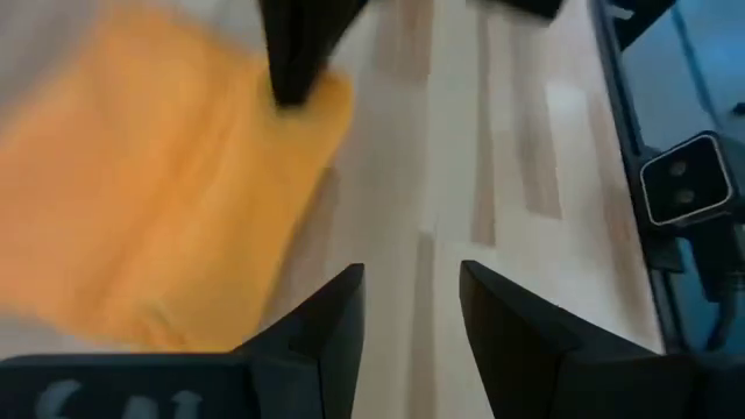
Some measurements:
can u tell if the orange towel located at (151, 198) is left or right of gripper left
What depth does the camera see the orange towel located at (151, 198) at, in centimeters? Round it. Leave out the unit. 16
